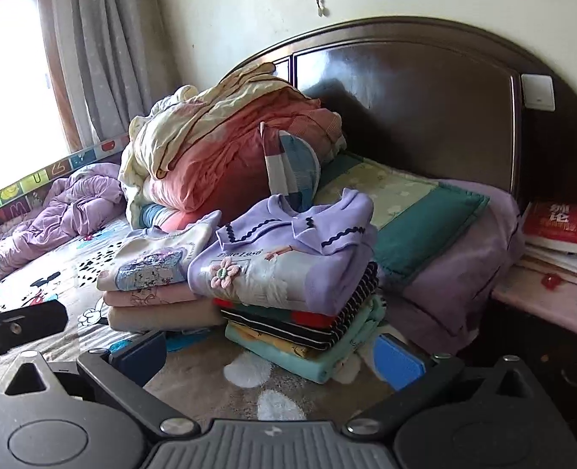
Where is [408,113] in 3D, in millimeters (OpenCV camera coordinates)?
(313, -318, 748)

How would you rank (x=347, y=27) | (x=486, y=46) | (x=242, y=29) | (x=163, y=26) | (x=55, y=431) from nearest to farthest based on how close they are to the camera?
(x=55, y=431)
(x=486, y=46)
(x=347, y=27)
(x=242, y=29)
(x=163, y=26)

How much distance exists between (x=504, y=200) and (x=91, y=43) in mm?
2120

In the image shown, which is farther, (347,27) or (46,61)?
(46,61)

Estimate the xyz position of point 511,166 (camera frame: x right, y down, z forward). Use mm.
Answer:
(491, -159, 565)

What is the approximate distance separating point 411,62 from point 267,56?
635mm

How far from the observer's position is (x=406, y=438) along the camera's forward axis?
0.05 m

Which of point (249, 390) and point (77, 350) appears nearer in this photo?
point (249, 390)

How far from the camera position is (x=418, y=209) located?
0.53m

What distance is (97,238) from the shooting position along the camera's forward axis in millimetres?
1190

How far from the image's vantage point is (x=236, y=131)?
0.75 metres

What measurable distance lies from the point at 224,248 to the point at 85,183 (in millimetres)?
1434

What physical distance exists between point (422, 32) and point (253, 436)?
0.90m

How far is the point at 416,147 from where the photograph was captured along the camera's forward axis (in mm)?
761

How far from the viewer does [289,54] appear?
3.365ft

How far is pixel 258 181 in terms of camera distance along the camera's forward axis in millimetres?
711

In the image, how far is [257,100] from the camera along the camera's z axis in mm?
781
